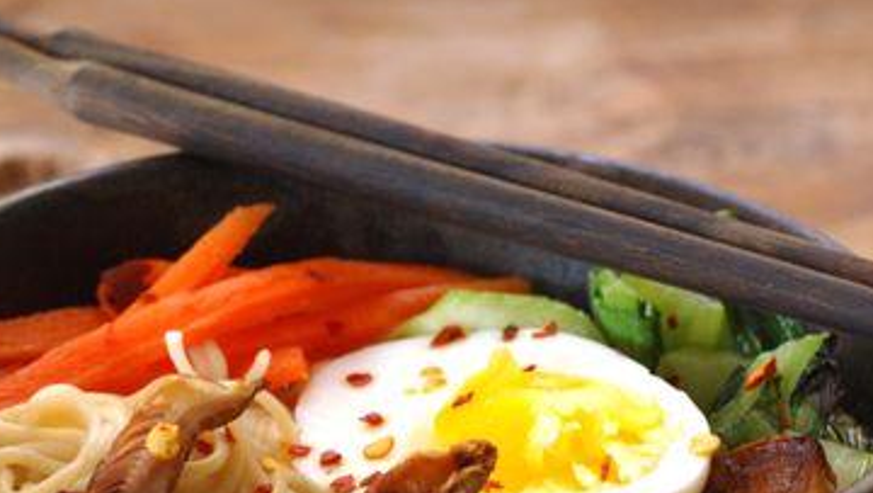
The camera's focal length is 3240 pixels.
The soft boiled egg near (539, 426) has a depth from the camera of 453 millimetres.
